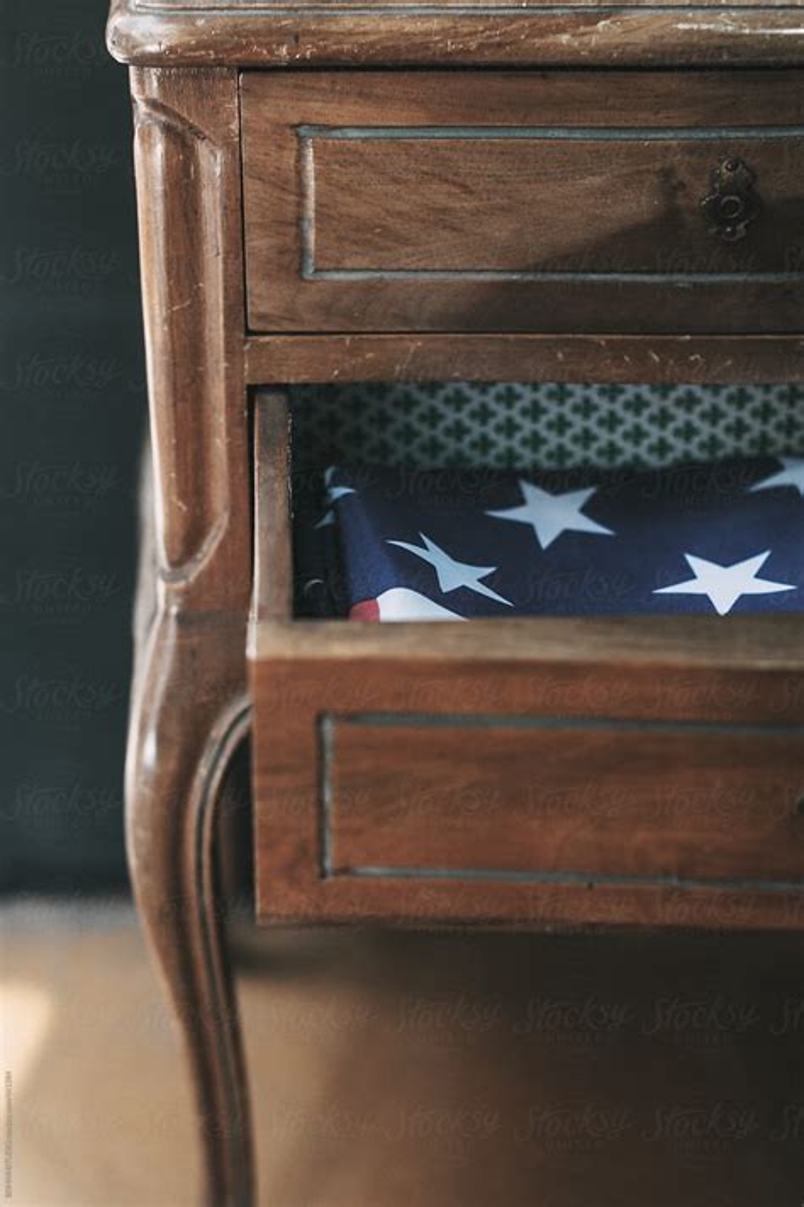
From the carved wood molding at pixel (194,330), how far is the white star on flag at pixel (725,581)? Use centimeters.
Approximately 27.1 centimeters.
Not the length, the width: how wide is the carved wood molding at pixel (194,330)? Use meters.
Maybe 0.038 meters.
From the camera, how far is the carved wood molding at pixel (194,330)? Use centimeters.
It's 89.0 centimeters away.
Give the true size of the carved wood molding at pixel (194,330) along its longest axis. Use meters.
Somewhere around 0.219 meters.
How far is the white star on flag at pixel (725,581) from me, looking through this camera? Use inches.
Roughly 38.6 inches from the viewpoint.
